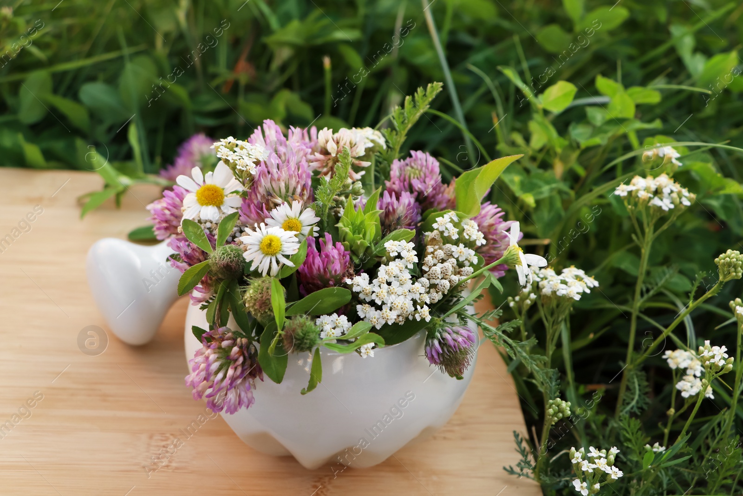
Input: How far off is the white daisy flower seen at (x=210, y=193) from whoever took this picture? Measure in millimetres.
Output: About 305 mm.
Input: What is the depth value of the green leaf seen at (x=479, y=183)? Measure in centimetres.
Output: About 31.9 cm.
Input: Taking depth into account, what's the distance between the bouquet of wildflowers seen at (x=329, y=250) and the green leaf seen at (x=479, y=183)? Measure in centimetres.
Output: About 7.1 cm.
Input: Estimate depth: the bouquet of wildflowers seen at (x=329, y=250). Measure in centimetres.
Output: About 28.8 cm.
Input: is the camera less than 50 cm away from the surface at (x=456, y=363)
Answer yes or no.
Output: Yes.
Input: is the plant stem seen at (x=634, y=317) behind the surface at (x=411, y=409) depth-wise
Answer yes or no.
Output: Yes.
